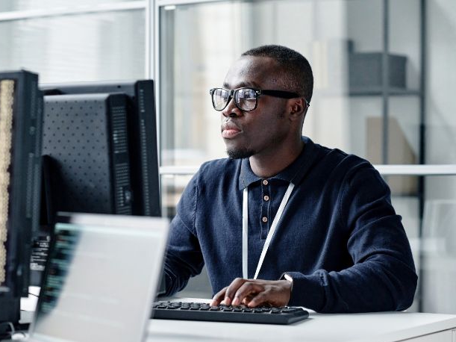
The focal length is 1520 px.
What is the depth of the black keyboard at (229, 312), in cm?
315.7
